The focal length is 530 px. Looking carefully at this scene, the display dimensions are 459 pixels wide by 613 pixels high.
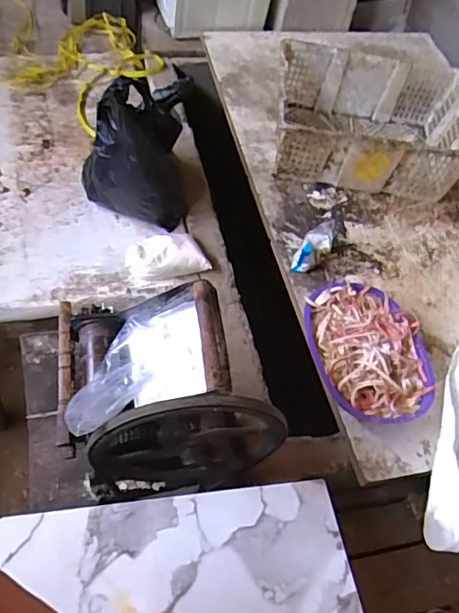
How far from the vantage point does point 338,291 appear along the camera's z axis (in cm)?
104.8

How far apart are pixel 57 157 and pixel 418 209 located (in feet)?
2.95

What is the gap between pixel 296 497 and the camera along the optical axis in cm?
66.4

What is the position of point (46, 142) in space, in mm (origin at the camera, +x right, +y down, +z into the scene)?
(-457, -404, 1337)

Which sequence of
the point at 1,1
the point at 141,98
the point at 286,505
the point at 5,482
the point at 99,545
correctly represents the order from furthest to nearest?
the point at 1,1 > the point at 5,482 > the point at 141,98 > the point at 286,505 > the point at 99,545

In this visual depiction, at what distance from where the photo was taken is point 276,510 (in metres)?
0.65

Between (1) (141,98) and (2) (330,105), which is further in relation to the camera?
(2) (330,105)

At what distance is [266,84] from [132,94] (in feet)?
2.11

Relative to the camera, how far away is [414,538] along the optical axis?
3.422 ft

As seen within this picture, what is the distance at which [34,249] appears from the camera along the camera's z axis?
1.13m

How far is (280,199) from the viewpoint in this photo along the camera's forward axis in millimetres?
1306

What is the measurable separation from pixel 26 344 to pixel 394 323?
707mm

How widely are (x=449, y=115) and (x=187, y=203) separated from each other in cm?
74.9

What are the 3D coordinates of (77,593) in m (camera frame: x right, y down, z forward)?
(-0.169, 0.319, 0.549)

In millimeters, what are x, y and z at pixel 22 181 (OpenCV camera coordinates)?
(-485, -289, 1242)

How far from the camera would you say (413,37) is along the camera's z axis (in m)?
1.91

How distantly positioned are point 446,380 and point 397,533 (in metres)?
0.33

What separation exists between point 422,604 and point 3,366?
4.016ft

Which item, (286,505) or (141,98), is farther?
(141,98)

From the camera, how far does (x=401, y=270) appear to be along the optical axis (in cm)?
125.0

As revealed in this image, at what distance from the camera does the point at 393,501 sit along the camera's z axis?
3.541 feet

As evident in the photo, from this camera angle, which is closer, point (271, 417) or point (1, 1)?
point (271, 417)

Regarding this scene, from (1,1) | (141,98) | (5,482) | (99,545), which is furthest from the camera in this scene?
(1,1)
